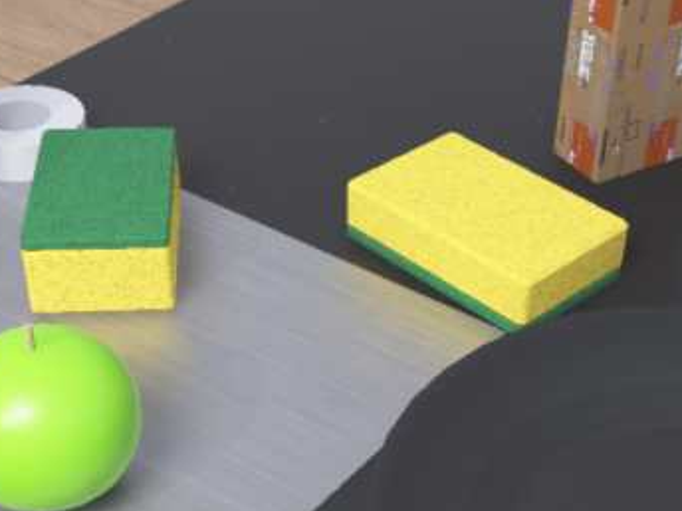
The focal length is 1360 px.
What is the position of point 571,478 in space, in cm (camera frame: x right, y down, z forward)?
(8.8, 8.5, 50.7)

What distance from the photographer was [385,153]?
0.713 meters

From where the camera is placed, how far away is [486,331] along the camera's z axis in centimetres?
58.7

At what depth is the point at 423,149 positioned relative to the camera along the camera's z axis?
2.154 ft

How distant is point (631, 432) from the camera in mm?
528

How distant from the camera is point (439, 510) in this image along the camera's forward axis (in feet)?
1.569

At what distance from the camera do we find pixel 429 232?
1.972ft

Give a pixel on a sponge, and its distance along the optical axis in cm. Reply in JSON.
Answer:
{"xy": [486, 232], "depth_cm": 59.8}

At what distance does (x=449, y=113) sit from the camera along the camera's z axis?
2.459ft

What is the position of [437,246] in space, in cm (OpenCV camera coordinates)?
(4.3, -0.4, 60.1)

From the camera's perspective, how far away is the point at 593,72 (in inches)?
26.30
